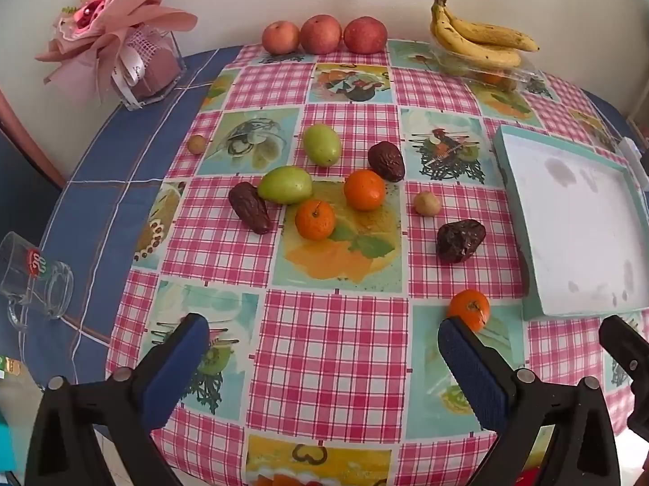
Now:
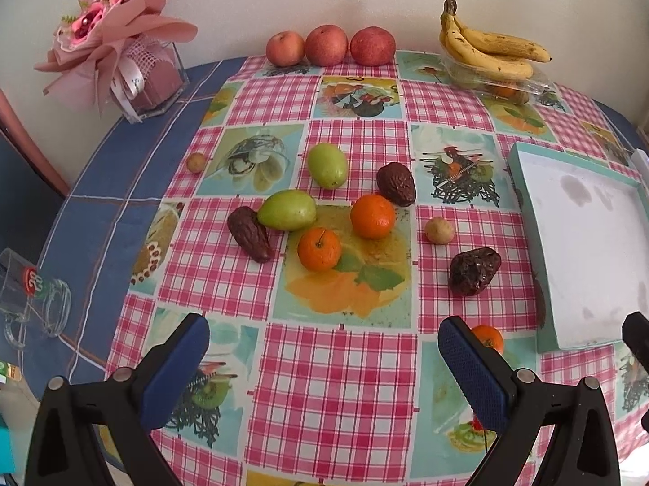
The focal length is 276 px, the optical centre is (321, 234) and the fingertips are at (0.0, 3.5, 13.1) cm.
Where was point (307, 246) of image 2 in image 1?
[304, 217]
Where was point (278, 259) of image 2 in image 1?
[277, 230]
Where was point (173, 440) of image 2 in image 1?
[176, 410]
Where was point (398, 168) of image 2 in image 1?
[388, 147]
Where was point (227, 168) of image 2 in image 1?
[226, 149]
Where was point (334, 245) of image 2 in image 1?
[329, 216]
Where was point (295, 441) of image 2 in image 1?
[295, 402]
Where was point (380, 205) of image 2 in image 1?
[371, 179]
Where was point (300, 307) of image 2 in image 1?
[298, 274]
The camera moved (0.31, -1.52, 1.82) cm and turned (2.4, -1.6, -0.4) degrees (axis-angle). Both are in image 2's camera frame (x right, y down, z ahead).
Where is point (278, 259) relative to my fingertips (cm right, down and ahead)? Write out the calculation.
Match in image 1: (277, 230)
Lens distortion: small
Without the rotation = (277, 230) rotated by (-2.4, 1.6, 0.4) degrees = (285, 241)
Shift in y = 241 - 259 = -18 px
Pixels from centre = 241 - 234 = 7 px
Depth = (focal length · move down - pixels from centre · move ahead) / shift = (276 · (-1.52) - 7 · 1.82) / (-18) = (-419.52 - 12.74) / (-18) = -432.26 / (-18) = 24.0 cm
Right of the camera = (x - centre x) · depth / focal length = (278 - 321) · 24.0 / 276 = -3.7 cm
Down from the camera = (y - centre y) · depth / focal length = (259 - 234) · 24.0 / 276 = 2.2 cm
From the fingertips = (right, down, depth) - fingertips = (-3.7, 2.2, 24.0) - (0.0, 3.5, 13.1) = (-3.7, -1.3, 10.9) cm
Between the fingers? no
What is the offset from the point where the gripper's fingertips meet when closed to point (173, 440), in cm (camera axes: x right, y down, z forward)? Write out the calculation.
Match in image 1: (176, 410)
Lens distortion: too large to triangulate
Depth ≈ 16.2 cm
Right of the camera ≈ -12.8 cm
Down from the camera ≈ 17.8 cm
From the fingertips = (right, down, depth) - fingertips = (-12.8, 17.8, 16.2) - (0.0, 3.5, 13.1) = (-12.8, 14.3, 3.1) cm
Between the fingers? no
